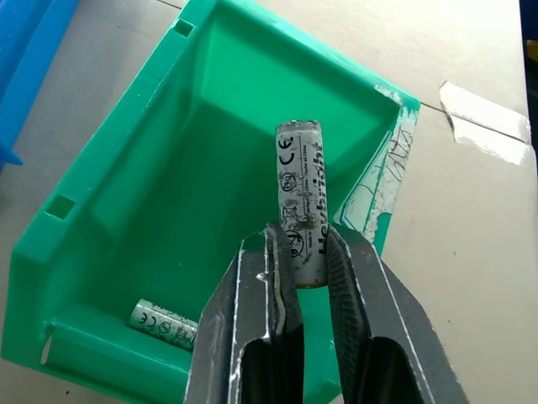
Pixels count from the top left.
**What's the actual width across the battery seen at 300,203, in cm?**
1.4

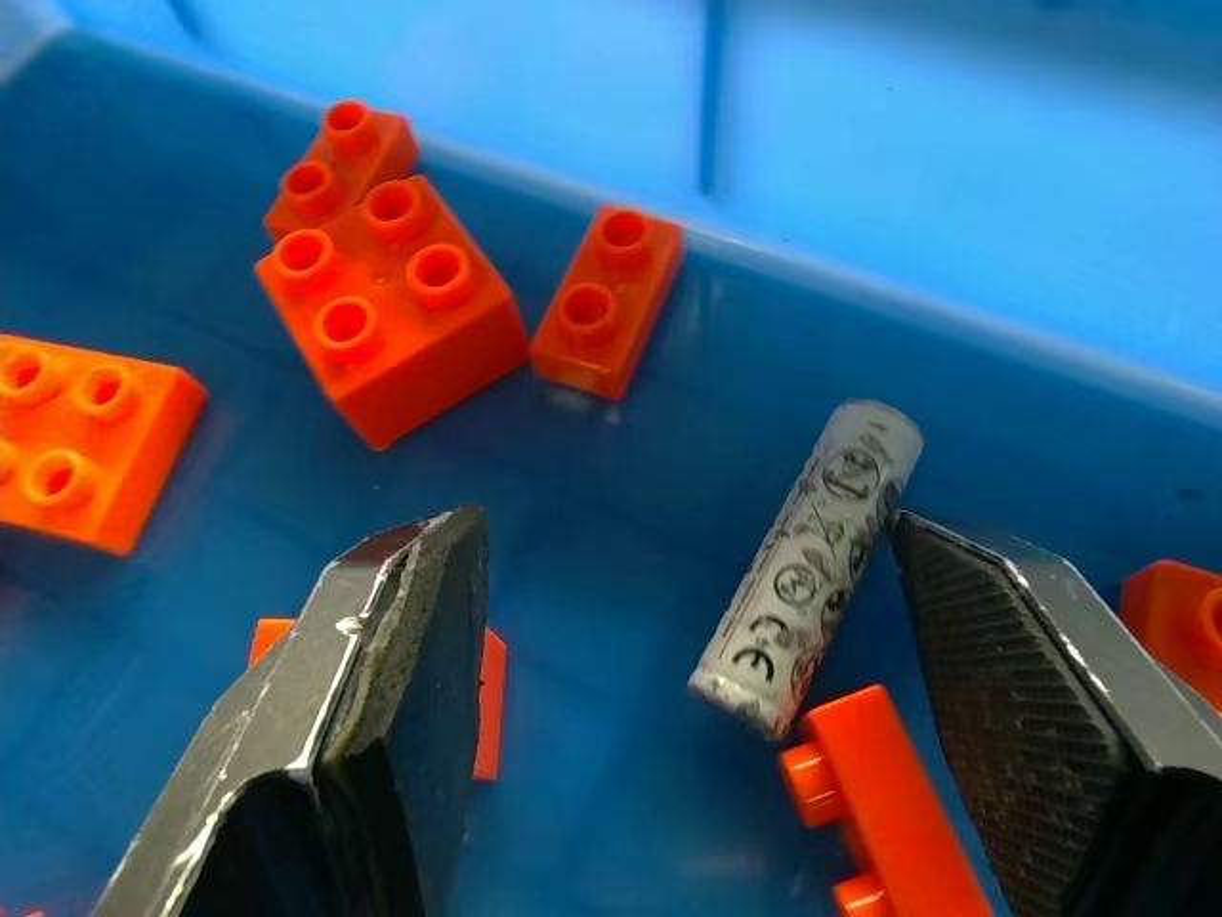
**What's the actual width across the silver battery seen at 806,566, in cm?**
1.3

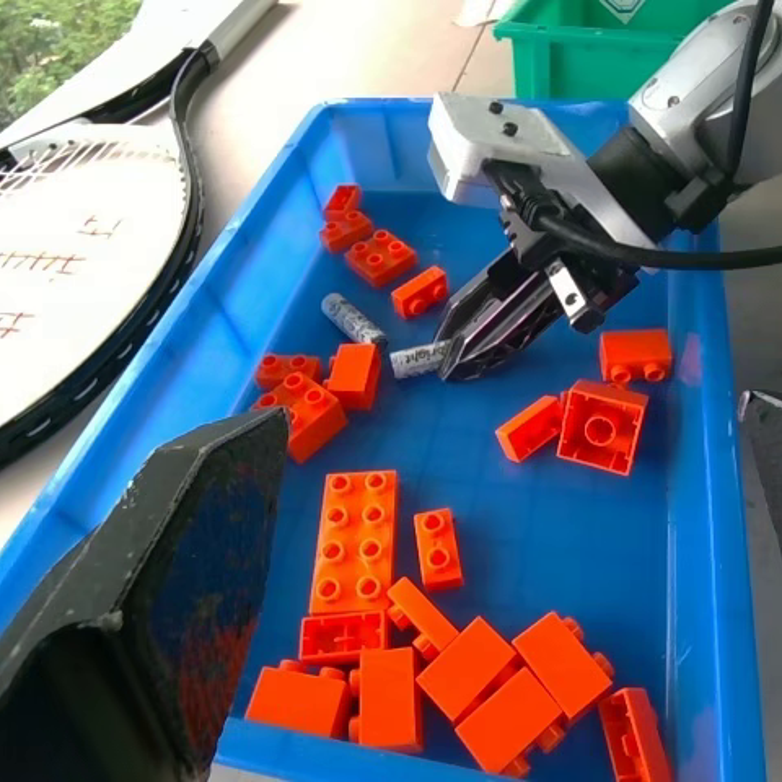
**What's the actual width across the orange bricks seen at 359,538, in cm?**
3.1

